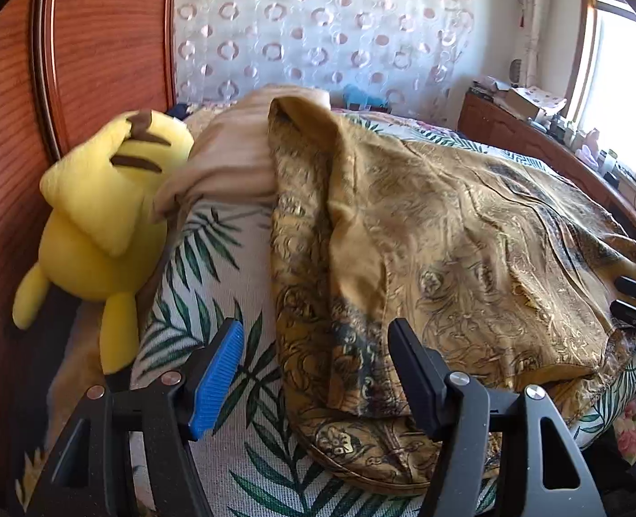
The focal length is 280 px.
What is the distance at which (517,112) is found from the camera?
1.319 metres

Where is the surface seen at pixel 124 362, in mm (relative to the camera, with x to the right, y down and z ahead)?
(-264, 143, 295)

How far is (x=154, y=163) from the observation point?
38.2 centimetres

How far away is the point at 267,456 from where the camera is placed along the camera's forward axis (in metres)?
0.095

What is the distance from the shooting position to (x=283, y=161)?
205 millimetres

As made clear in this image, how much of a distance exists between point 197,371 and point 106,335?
1.139 ft

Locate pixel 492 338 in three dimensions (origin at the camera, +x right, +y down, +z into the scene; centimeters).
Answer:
(9.9, 4.5, 13.0)

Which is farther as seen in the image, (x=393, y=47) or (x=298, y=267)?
(x=393, y=47)

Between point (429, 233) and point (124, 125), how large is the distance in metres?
0.443

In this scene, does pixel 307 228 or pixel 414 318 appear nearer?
pixel 414 318

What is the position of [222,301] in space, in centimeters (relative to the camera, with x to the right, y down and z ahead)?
(-5.2, 2.3, 14.5)

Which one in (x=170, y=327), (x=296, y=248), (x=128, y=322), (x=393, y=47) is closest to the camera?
(x=170, y=327)

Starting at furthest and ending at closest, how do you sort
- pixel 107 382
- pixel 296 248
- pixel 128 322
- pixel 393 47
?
1. pixel 393 47
2. pixel 128 322
3. pixel 107 382
4. pixel 296 248

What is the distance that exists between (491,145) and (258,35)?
179.4 centimetres

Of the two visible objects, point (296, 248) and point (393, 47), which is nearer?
point (296, 248)

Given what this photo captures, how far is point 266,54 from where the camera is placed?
1506mm

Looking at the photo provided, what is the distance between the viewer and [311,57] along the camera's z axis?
61.34 inches

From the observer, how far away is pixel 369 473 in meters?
0.086

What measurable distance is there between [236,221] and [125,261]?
0.237 metres

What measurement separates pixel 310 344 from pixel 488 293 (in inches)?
4.56

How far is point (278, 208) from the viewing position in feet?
0.557

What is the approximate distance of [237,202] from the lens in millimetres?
205

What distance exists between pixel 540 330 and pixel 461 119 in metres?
2.400
